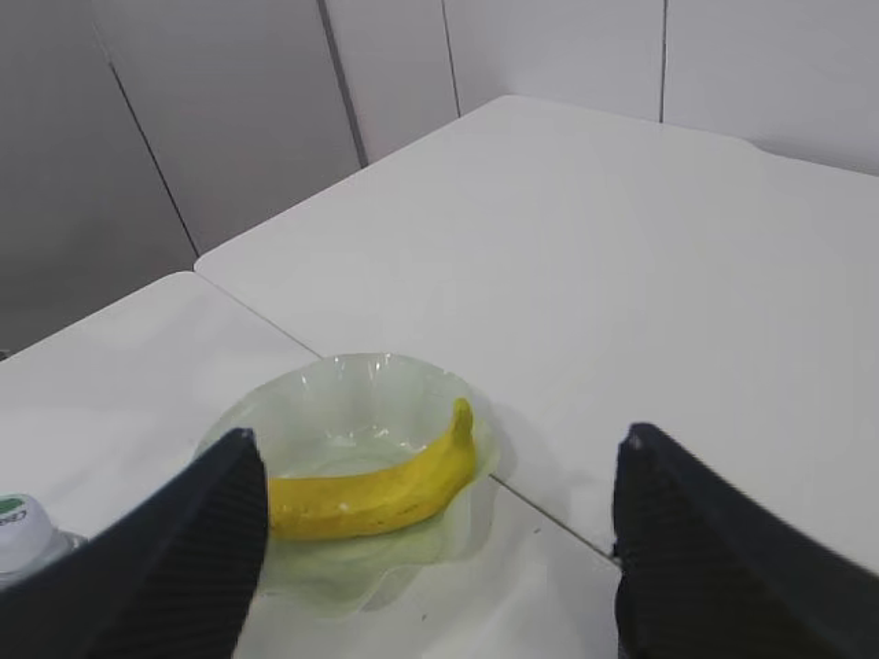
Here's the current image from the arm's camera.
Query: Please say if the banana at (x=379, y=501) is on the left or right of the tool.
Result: left
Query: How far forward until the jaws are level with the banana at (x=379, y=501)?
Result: 10.2 inches
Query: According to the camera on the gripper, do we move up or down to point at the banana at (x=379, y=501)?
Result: down
